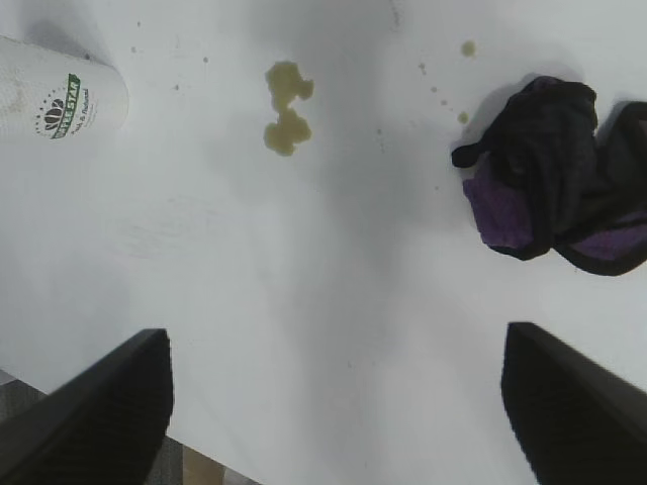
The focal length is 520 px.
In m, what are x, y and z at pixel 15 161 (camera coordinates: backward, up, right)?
(-0.518, 0.069, -0.308)

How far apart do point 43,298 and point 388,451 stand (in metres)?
0.376

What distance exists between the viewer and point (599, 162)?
243 mm

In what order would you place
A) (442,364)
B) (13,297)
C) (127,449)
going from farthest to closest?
(13,297) → (442,364) → (127,449)

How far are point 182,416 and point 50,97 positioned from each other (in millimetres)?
276

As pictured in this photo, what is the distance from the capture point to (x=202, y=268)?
41.3 cm

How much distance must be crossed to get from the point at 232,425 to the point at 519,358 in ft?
1.160

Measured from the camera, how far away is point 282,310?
379 mm

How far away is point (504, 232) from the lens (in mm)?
250

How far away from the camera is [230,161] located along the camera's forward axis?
0.387m

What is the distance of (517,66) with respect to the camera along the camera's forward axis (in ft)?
0.920

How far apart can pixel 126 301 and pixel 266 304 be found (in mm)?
153

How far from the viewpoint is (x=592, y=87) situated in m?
0.263

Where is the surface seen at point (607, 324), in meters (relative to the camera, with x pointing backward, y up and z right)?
(-0.276, -0.050, 0.148)

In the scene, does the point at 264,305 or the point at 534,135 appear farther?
the point at 264,305

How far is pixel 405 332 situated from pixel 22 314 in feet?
1.389

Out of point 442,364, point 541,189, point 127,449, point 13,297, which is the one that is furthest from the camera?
point 13,297

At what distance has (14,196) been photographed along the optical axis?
525mm

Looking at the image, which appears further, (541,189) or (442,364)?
(442,364)

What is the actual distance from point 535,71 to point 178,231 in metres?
0.286

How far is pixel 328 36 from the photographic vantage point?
334mm

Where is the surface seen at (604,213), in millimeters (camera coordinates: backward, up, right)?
(-241, 8, 128)

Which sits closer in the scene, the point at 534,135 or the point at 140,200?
the point at 534,135
